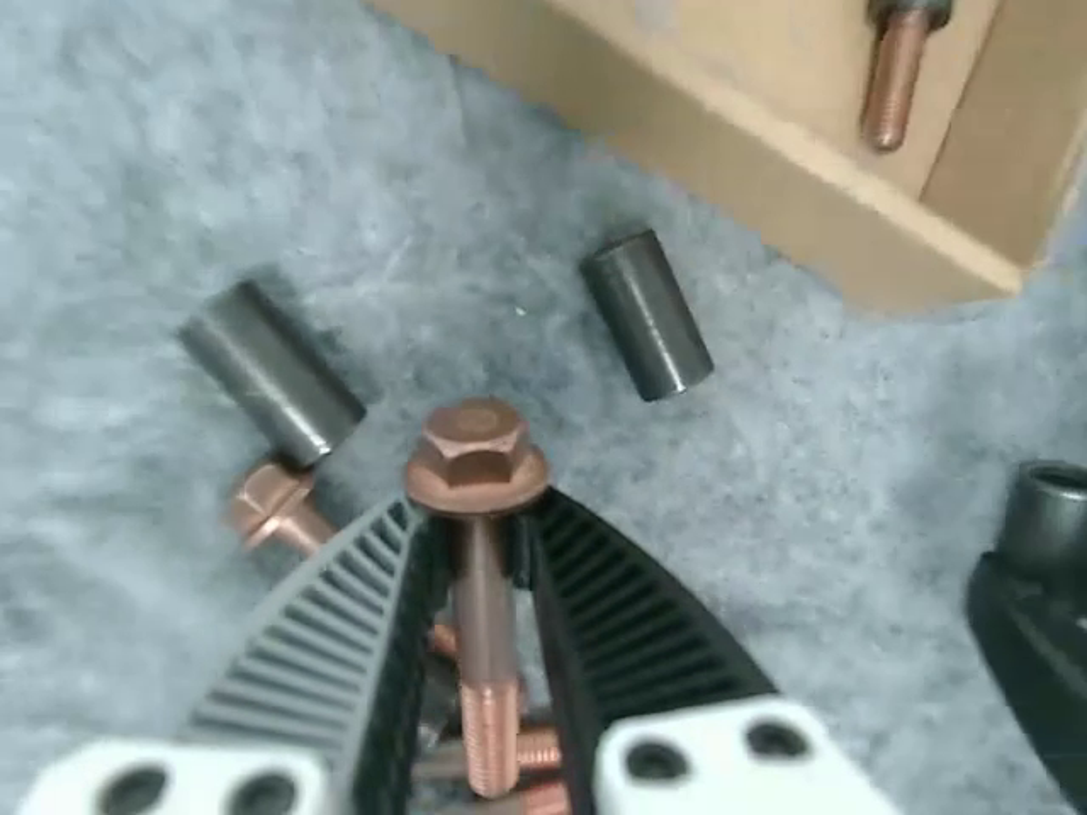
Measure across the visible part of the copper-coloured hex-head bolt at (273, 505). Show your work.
Actual size ≈ 1.6 cm
Opposite edges: (231, 502), (317, 510)
Apparent size = √((317 - 231)² + (510 - 502)²) = 86 px
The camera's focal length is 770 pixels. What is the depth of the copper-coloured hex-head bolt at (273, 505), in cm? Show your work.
Depth = focal length × actual size / apparent size = 770 × 1.6 / 86 = 14.3 cm
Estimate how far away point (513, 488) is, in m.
0.115
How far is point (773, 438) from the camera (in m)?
0.178
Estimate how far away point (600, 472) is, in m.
0.170
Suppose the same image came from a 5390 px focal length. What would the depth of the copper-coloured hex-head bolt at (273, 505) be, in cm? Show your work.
Depth = focal length × actual size / apparent size = 5390 × 1.6 / 86 = 100.3 cm
